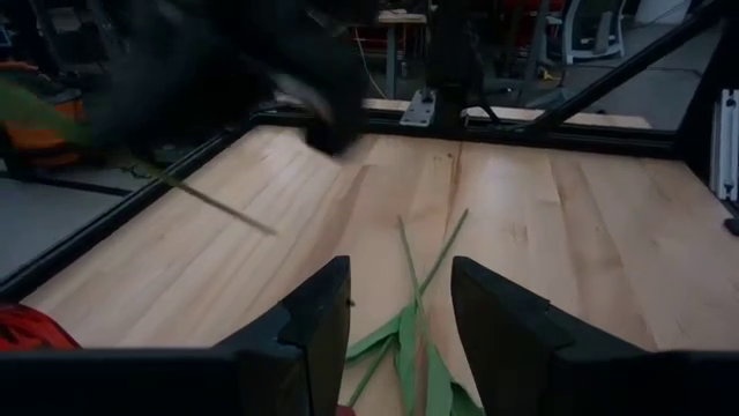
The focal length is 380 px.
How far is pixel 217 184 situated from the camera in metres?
0.54

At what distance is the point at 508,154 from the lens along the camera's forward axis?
23.40 inches

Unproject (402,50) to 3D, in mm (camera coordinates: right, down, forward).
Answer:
(232, -1230, 2847)

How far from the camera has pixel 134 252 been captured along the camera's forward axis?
0.42 metres

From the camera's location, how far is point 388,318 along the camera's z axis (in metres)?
0.34

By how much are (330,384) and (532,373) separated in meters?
0.04

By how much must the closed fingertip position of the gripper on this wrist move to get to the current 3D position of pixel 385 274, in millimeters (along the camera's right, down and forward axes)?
(3, 45, 273)

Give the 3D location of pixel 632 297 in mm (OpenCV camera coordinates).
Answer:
(244, 81, 347)

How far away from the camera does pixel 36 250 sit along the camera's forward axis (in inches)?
65.96

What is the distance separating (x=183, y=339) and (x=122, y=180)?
2.29 metres

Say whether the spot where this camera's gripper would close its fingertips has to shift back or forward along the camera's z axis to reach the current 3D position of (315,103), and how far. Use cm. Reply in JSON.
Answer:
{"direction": "forward", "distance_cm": 5.7}

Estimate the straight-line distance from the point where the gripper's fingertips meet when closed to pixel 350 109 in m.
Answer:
0.09

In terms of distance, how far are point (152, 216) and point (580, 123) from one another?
0.70 m

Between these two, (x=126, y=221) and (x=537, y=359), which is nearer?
(x=537, y=359)

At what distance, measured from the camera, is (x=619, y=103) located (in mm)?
2830

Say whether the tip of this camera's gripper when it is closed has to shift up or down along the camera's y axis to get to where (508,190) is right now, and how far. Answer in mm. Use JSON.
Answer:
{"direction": "up", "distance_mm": 48}

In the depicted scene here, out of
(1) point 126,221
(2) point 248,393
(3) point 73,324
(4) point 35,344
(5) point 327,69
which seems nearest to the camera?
(2) point 248,393

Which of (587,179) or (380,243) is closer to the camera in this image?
(380,243)

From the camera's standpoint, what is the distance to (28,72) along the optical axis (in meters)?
2.25

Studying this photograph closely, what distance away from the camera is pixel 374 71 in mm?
3144

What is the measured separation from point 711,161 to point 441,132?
1.233 feet

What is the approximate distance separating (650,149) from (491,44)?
2741 mm

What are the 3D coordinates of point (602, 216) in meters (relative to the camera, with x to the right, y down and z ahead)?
(0.281, 0.006, 0.453)

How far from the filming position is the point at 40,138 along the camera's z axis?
215.6 centimetres

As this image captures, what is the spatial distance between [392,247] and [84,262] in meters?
0.34

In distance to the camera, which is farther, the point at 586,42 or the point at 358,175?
the point at 586,42

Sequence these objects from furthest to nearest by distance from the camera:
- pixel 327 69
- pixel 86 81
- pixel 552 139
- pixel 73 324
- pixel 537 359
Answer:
pixel 86 81
pixel 552 139
pixel 73 324
pixel 327 69
pixel 537 359
